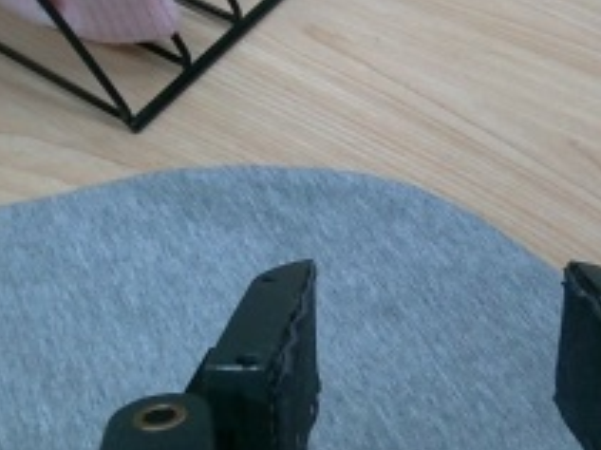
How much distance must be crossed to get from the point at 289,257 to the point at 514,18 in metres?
0.148

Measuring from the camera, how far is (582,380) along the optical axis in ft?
0.283

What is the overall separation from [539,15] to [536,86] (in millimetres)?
42

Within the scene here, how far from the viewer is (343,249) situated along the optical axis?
0.656 feet

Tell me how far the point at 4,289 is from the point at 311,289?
0.138m

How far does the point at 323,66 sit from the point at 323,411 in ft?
0.457

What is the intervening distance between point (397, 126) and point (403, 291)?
71mm

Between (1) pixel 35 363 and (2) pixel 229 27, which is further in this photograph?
(2) pixel 229 27

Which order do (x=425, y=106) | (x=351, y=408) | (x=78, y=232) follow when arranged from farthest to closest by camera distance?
(x=425, y=106), (x=78, y=232), (x=351, y=408)

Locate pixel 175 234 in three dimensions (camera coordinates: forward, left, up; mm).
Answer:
(207, 39, -4)

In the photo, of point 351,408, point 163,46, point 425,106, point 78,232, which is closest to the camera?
point 351,408

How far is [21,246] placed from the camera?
0.683 feet

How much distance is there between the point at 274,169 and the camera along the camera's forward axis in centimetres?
21.1

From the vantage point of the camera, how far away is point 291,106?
9.45 inches

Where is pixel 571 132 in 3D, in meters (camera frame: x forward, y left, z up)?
(0.224, -0.102, 0.035)

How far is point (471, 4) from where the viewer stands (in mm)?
265

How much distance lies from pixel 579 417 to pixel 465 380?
0.087 meters

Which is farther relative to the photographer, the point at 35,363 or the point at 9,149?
the point at 9,149

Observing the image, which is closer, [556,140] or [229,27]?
[556,140]

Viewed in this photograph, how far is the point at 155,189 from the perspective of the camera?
0.701 ft

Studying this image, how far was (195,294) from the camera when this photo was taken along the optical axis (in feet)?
0.640

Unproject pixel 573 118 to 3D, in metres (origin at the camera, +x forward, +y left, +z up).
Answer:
(0.228, -0.104, 0.041)

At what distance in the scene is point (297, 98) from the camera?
242 millimetres
